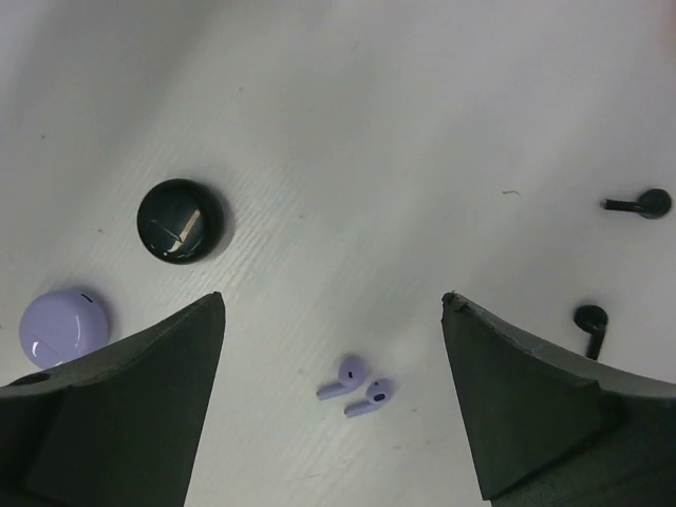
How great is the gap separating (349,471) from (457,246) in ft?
0.485

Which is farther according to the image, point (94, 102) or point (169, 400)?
point (94, 102)

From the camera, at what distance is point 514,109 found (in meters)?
0.230

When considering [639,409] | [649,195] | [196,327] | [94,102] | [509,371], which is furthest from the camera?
[94,102]

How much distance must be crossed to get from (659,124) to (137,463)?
0.284 m

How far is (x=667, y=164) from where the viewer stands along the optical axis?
0.738 feet

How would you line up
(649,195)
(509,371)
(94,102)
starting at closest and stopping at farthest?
(509,371)
(649,195)
(94,102)

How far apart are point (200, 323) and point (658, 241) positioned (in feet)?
0.802

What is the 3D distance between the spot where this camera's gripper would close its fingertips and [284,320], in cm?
10.1

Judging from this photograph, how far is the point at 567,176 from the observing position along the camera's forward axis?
229 mm

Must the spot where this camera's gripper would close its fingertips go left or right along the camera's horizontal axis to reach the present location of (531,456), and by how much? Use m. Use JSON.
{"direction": "right", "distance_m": 0.041}

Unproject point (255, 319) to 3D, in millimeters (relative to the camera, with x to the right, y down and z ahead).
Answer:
(-49, 38, 245)

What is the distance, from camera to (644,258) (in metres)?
0.228

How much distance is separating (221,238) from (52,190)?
112 mm

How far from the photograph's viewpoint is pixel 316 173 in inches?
9.42

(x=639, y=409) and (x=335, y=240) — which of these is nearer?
(x=639, y=409)

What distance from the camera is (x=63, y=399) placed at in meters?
0.061

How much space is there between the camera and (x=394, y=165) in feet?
0.774

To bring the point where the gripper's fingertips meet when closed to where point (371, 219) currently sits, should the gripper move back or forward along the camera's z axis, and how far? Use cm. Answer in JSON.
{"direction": "forward", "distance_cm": 8.9}

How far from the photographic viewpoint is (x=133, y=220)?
9.77 inches

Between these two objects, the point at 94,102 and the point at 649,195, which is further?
the point at 94,102

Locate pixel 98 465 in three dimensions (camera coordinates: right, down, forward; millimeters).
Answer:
(-41, 36, 71)

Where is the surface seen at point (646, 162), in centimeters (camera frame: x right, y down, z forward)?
(17.1, -5.1, 22.6)

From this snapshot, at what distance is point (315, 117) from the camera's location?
0.238m

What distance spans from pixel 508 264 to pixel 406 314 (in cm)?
6.4

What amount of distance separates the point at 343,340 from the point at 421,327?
0.151 feet

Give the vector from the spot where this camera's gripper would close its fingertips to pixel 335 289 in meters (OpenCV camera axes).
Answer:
(0.000, 0.004, 0.092)
